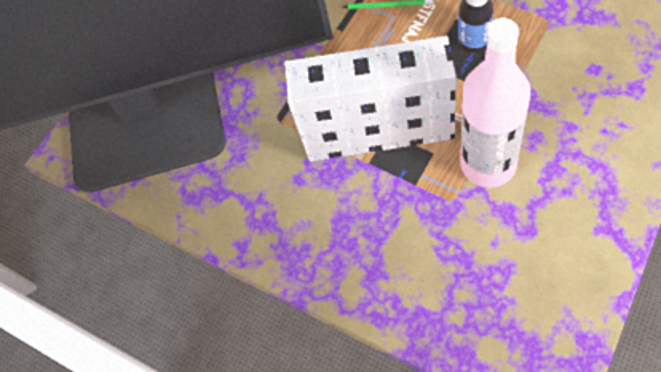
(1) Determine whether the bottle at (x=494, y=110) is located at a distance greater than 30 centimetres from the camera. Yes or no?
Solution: yes
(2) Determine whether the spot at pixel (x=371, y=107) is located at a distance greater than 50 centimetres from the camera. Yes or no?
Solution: yes
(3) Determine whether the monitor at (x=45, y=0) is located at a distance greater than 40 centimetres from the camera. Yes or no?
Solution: yes
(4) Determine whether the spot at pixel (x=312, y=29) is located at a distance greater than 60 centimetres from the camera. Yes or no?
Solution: yes
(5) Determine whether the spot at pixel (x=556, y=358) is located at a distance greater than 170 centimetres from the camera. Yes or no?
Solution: no
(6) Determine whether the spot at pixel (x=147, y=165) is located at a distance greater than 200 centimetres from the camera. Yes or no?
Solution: no
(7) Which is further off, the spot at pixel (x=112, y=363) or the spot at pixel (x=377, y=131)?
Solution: the spot at pixel (x=377, y=131)
